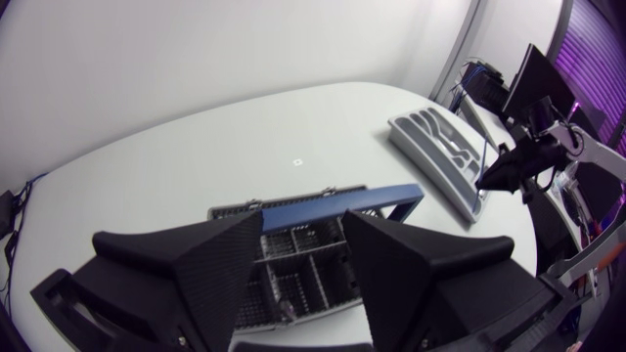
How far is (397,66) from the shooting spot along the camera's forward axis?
916 millimetres

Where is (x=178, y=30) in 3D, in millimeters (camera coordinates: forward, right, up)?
(372, -276, 284)

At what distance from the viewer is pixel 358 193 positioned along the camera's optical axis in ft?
0.566

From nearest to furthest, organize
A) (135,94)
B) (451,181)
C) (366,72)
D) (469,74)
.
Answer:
(135,94)
(451,181)
(366,72)
(469,74)

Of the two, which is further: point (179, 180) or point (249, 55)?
point (249, 55)

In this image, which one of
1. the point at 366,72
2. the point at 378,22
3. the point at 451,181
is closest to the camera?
the point at 451,181

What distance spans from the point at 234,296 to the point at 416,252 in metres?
0.068

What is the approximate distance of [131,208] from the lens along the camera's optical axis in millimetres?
328

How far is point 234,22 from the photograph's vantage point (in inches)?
17.21

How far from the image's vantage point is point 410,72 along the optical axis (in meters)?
1.015

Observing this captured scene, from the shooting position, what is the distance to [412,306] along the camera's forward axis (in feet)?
0.143

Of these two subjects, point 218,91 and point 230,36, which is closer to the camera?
point 230,36

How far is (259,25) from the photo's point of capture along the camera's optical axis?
0.479 metres

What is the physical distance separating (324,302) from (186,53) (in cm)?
54.5

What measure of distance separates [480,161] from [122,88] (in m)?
1.019

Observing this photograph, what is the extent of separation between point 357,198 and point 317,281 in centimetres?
11.7

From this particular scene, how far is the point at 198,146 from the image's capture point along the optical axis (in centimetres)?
46.3

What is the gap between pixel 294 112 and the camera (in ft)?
1.970

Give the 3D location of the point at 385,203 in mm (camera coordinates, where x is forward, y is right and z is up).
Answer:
(174, 69, -37)

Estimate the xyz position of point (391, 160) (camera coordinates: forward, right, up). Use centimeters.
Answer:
(53.3, 22.3, -0.3)

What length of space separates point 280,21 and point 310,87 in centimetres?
27.9

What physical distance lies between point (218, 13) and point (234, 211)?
0.433m

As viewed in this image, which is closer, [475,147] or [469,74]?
[475,147]
